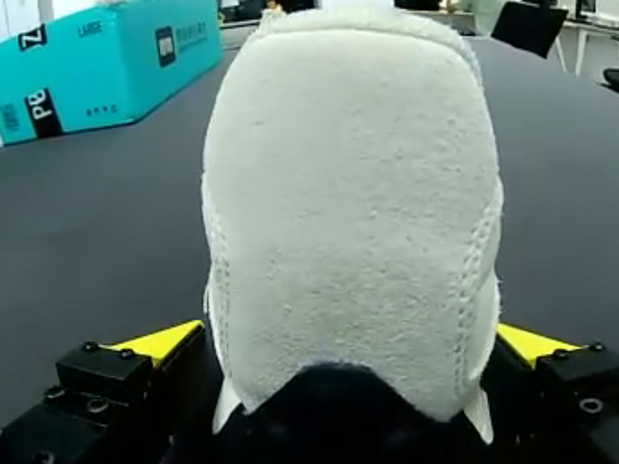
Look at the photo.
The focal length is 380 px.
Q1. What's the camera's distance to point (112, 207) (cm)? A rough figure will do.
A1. Maybe 26cm.

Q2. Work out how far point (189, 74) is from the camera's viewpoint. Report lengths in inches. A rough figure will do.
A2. The camera is 22in from point (189, 74).

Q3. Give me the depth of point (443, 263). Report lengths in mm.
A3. Somewhere near 57mm.

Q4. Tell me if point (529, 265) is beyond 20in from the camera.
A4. no

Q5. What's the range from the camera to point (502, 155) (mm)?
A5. 270mm, roughly.

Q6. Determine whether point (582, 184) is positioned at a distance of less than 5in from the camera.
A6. no

